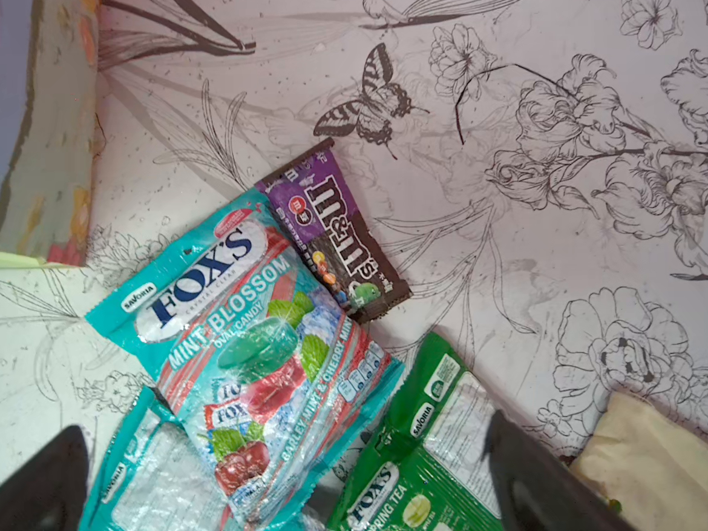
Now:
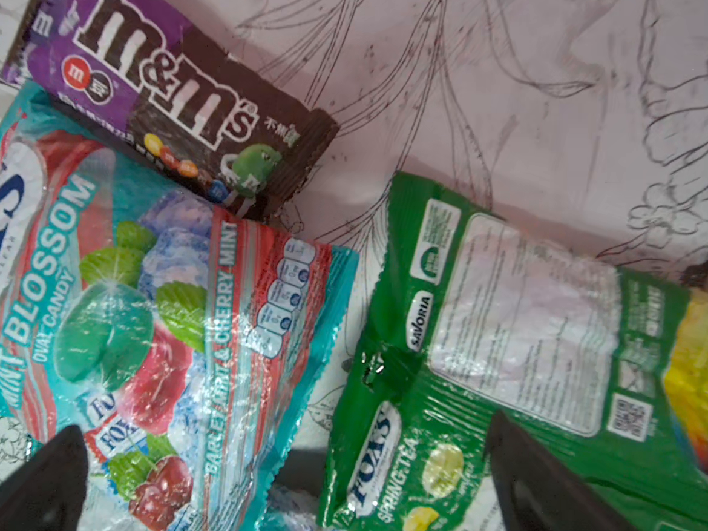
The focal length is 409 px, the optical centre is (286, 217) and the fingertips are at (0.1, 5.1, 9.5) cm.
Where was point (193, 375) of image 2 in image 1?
[297, 393]
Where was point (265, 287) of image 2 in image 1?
[357, 360]
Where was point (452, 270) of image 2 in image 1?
[449, 396]
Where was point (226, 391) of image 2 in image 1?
[312, 411]
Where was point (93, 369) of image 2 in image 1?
[238, 365]
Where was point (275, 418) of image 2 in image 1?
[329, 442]
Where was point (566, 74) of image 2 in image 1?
[524, 321]
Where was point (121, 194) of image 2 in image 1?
[301, 276]
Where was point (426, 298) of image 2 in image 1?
[429, 408]
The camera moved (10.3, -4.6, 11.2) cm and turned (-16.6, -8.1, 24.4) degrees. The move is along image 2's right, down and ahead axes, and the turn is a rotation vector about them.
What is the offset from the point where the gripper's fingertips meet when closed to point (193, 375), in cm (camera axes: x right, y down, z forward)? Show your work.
Same point in image 1: (297, 393)
Lens distortion: small
With the camera's turn undone = (297, 393) rotated by (16.6, 8.1, -24.4) degrees = (396, 240)
Shift in x = 396 - 193 = 203 px
Pixels from centre = 396 - 286 = 110 px
Depth = (focal length · move right - pixels from centre · move ahead) / shift = (409 · 10.3 - 110 · 11.2) / 203 = (4212.7 - 1232) / 203 = 2980.7 / 203 = 14.7 cm
Right of the camera ≈ -3.4 cm
Down from the camera ≈ 5.3 cm
Offset = (right, down, depth) - fingertips = (-3.4, 5.3, 14.7) - (0.1, 5.1, 9.5) = (-3.5, 0.2, 5.2) cm
Between the fingers? no
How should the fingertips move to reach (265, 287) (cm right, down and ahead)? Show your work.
Same point in image 1: (357, 360)
Lens distortion: small
With the camera's turn undone = (357, 360) rotated by (16.6, 8.1, -24.4) degrees = (441, 189)
Shift in x = 441 - 265 = 176 px
Pixels from centre = 441 - 286 = 155 px
Depth = (focal length · move right - pixels from centre · move ahead) / shift = (409 · 10.3 - 155 · 11.2) / 176 = (4212.7 - 1736) / 176 = 2476.7 / 176 = 14.1 cm
Right of the camera ≈ -0.7 cm
Down from the camera ≈ 2.2 cm
Offset = (right, down, depth) - fingertips = (-0.7, 2.2, 14.1) - (0.1, 5.1, 9.5) = (-0.8, -2.9, 4.6) cm
Between the fingers? no
